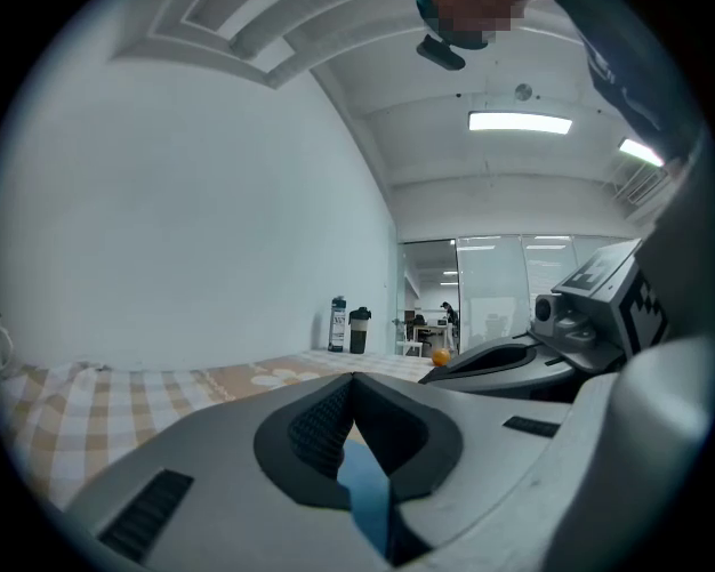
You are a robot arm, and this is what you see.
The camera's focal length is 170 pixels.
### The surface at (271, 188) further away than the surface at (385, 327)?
no

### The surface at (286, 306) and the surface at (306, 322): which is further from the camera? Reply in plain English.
Between the surface at (286, 306) and the surface at (306, 322), the more distant from the lens is the surface at (306, 322).

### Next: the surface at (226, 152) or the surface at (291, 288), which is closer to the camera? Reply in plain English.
In the depth comparison of the surface at (226, 152) and the surface at (291, 288), the closer one is the surface at (226, 152).

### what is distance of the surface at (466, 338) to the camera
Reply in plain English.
In camera coordinates, the surface at (466, 338) has a depth of 2.476 m.

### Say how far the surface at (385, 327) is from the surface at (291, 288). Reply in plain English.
The distance separating the surface at (385, 327) and the surface at (291, 288) is roughly 1.560 m.

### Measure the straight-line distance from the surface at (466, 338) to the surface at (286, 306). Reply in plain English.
The actual distance between the surface at (466, 338) and the surface at (286, 306) is close to 2.859 m.

